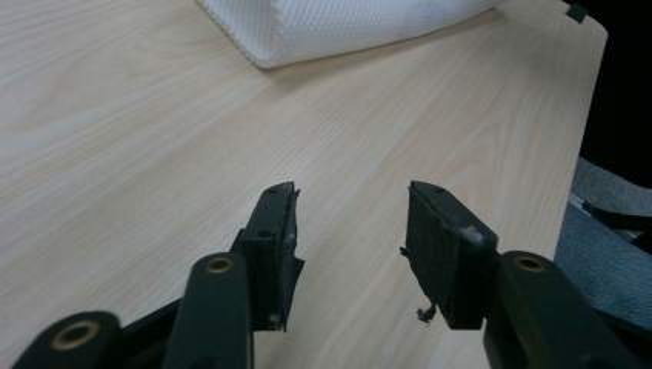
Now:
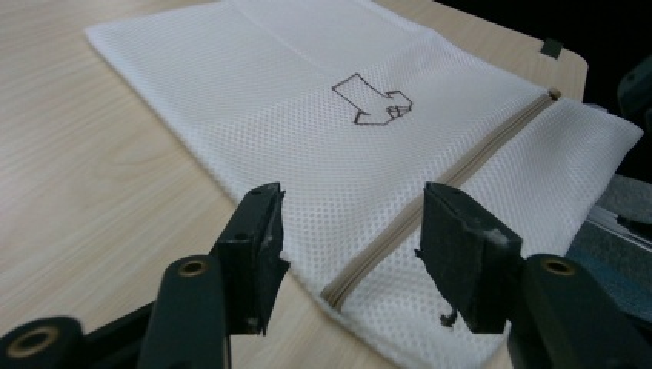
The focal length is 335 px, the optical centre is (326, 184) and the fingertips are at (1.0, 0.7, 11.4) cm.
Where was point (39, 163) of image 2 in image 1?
[76, 27]
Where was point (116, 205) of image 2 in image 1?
[162, 79]
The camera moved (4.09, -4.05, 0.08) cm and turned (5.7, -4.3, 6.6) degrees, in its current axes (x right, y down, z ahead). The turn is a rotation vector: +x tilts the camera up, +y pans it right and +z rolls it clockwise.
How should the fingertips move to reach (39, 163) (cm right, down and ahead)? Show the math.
In image 1: (76, 27)
Lens distortion: small
With the camera's turn undone = (76, 27) rotated by (-5.7, 4.3, -6.6) degrees = (108, 98)
Parallax in x = 108 − 39 = 69 px
Pixels from centre = 108 − 326 = -218 px
Depth = (focal length × move right − pixels from centre × move ahead) ÷ parallax = (335 × 4.09 − (-218) × 0.08) ÷ 69 = (1370.15 − (-17.44)) ÷ 69 = 1387.59 ÷ 69 = 20.1 cm
Right of the camera ≈ -17.4 cm
Down from the camera ≈ -1.3 cm
Offset = (right, down, depth) − fingertips = (-17.4, -1.3, 20.1) − (1.0, 0.7, 11.4) = (-18.4, -2.0, 8.7) cm
Is that point where the fingertips would close? no
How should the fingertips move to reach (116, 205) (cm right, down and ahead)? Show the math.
In image 1: (162, 79)
Lens distortion: small
With the camera's turn undone = (162, 79) rotated by (-5.7, 4.3, -6.6) degrees = (187, 134)
Parallax in x = 187 − 116 = 71 px
Pixels from centre = 187 − 326 = -139 px
Depth = (focal length × move right − pixels from centre × move ahead) ÷ parallax = (335 × 4.09 − (-139) × 0.08) ÷ 71 = (1370.15 − (-11.12)) ÷ 71 = 1381.27 ÷ 71 = 19.5 cm
Right of the camera = (x − centre x) × depth ÷ focal length = (116 − 326) × 19.5 ÷ 335 = -12.2 cm
Down from the camera = (y − centre y) × depth ÷ focal length = (205 − 184) × 19.5 ÷ 335 = 1.2 cm
Offset = (right, down, depth) − fingertips = (-12.2, 1.2, 19.5) − (1.0, 0.7, 11.4) = (-13.2, 0.5, 8.1) cm
Is that point where the fingertips would close? no
